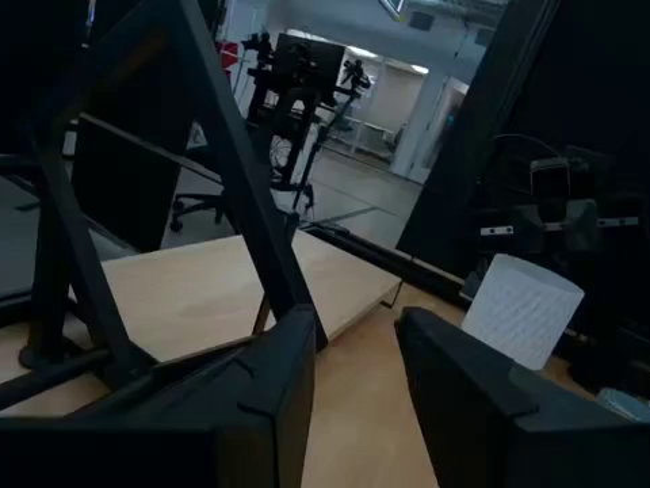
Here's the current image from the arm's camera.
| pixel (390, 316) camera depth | 57.4 cm |
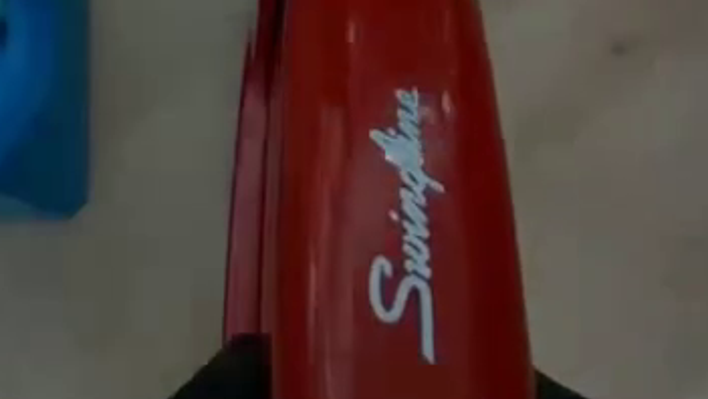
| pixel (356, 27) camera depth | 9.0 cm |
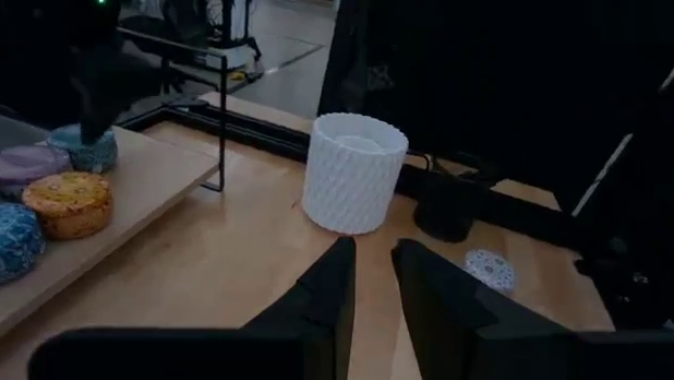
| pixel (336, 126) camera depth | 48.5 cm |
